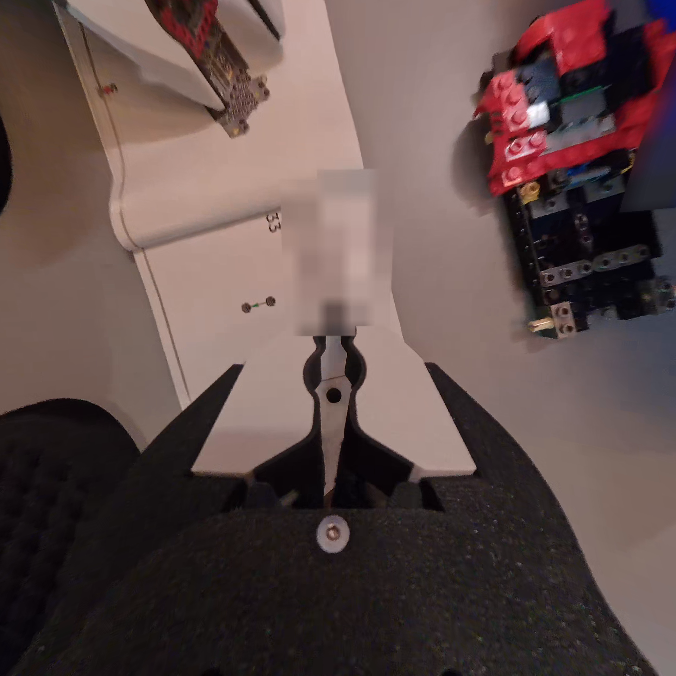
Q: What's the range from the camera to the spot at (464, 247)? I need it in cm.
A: 14cm
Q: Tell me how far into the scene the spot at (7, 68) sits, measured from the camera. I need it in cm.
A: 15cm
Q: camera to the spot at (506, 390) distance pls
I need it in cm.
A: 15cm
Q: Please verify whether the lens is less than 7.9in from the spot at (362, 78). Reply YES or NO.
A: YES
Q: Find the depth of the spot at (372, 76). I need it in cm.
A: 14cm
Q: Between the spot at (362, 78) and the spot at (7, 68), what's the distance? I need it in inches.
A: 7in
